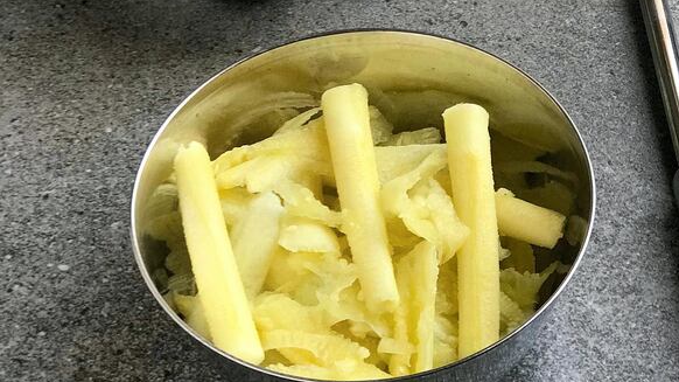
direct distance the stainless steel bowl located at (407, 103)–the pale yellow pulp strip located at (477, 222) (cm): 7
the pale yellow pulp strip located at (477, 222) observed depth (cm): 60
